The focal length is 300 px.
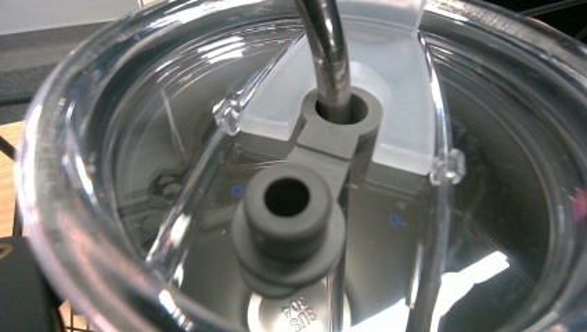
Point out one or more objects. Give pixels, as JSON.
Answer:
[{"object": "clear plastic lid", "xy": [229, 125]}, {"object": "bent metal straw", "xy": [331, 62]}, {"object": "grey rubber plug", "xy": [288, 208]}]

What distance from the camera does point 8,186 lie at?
0.218 meters
